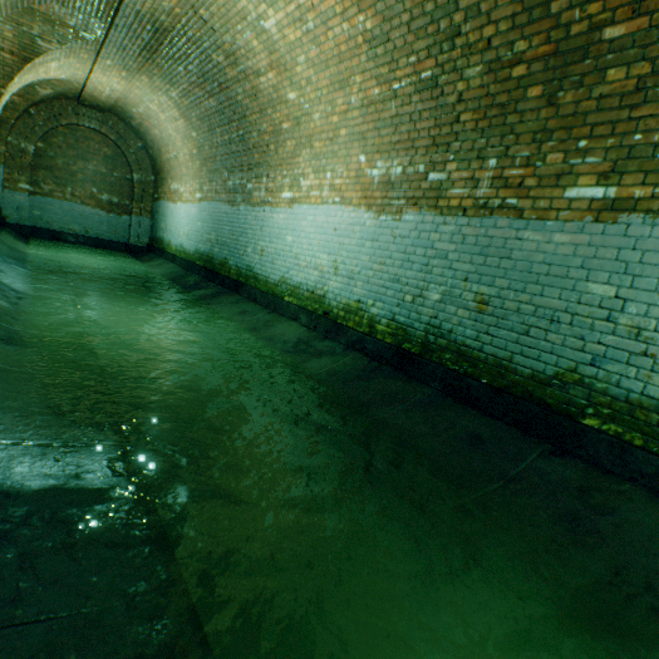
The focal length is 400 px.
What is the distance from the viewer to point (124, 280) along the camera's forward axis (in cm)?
1011

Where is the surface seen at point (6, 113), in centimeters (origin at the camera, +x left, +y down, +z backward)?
(967, -643, -1200)

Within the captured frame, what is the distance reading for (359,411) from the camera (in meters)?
4.03

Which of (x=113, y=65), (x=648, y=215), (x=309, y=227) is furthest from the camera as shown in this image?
(x=113, y=65)

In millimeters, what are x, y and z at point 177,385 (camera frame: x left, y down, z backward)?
(1579, 592, -4062)

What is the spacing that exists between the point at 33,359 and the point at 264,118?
5.96 m

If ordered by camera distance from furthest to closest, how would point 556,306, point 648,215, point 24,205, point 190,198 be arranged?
point 24,205 → point 190,198 → point 556,306 → point 648,215

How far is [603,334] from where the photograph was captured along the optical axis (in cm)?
328

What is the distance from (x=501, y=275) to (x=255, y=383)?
2860 mm

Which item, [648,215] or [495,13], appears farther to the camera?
[495,13]

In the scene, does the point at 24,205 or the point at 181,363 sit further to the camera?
the point at 24,205

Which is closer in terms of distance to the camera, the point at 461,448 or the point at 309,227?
the point at 461,448

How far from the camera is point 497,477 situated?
10.2ft

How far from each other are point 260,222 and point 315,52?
318cm

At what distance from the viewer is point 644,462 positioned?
2905 mm

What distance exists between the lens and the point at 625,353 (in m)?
3.15

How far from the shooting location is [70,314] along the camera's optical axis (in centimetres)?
536

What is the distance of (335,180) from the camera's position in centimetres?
617

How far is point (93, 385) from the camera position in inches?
130

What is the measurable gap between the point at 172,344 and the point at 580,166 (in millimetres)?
4938

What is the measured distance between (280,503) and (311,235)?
4904 mm

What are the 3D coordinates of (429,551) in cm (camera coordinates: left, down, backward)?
(-60, 135, -239)

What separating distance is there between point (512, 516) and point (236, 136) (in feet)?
28.3
